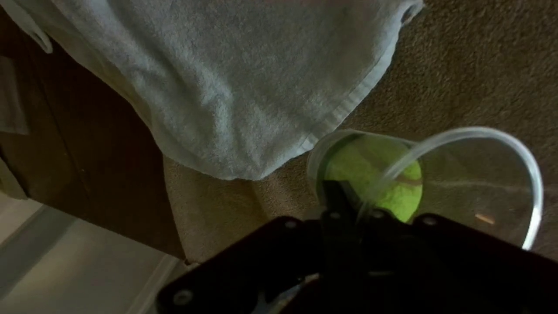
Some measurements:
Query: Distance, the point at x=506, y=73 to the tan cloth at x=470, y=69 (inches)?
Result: Around 1.1 in.
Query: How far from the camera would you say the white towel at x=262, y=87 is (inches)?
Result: About 13.2 in from the camera.
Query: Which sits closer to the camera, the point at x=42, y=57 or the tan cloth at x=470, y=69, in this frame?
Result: The tan cloth at x=470, y=69, it seems.
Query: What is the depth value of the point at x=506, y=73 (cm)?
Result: About 27.0 cm.
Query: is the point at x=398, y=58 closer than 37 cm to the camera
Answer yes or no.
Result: Yes
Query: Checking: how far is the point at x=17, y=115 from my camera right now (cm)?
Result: I'd estimate 53.2 cm.
